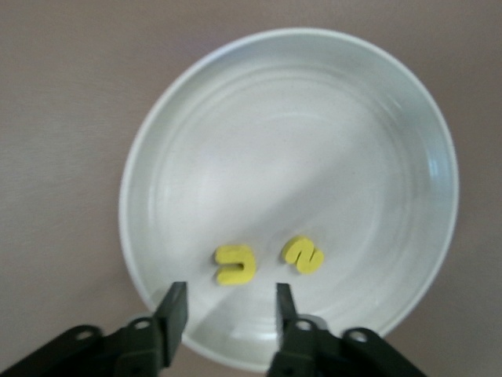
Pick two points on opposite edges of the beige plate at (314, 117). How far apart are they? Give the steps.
True span ≈ 19.5 cm
Edge pixels: (121, 243), (452, 146)
Apparent span = √((452 − 121)² + (243 − 146)²) = 345 px
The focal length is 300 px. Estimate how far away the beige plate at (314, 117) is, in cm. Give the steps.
Depth = focal length × true span ÷ apparent span = 300 × 19.5 ÷ 345 = 17.0 cm
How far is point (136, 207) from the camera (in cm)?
16.1
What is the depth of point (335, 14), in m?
0.18
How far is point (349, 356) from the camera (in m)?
0.10
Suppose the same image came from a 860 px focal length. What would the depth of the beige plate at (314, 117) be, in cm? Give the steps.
Depth = focal length × true span ÷ apparent span = 860 × 19.5 ÷ 345 = 48.6 cm
